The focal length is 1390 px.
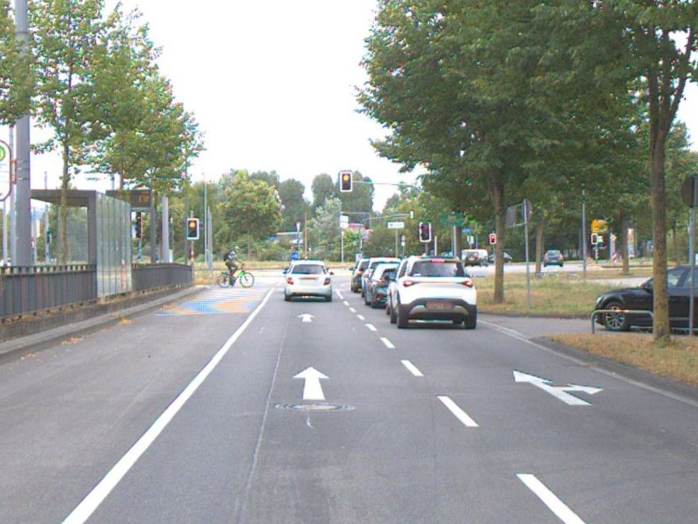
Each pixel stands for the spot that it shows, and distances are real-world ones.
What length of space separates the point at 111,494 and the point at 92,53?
26.1m

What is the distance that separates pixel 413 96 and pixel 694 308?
57.4ft

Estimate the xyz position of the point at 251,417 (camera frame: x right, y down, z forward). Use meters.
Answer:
(-0.96, 1.46, 13.66)

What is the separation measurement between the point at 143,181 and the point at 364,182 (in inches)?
798

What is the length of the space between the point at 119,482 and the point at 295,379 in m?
8.56

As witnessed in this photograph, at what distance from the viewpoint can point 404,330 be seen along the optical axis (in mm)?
30608

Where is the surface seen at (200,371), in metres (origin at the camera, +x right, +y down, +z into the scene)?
(-2.08, 1.45, 19.36)

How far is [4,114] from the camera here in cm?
2378

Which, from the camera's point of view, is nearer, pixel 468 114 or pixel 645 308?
pixel 645 308

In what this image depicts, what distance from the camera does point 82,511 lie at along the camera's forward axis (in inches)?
332

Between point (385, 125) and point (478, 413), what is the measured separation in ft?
104

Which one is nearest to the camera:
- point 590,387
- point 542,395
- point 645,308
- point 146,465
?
point 146,465

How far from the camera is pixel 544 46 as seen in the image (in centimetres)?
2257

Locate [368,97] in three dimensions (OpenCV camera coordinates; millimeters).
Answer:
(623, -5103, 45270)

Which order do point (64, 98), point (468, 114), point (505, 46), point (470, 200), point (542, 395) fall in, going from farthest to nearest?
point (470, 200), point (468, 114), point (64, 98), point (505, 46), point (542, 395)

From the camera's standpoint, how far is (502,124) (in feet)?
139

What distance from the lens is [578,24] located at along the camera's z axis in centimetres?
2047

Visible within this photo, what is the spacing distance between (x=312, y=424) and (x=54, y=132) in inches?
824

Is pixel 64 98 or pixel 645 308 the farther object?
pixel 64 98

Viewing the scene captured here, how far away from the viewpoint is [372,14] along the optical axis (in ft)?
144

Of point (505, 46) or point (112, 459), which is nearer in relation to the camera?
point (112, 459)

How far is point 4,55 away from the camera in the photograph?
24.2 meters

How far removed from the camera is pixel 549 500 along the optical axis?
902cm
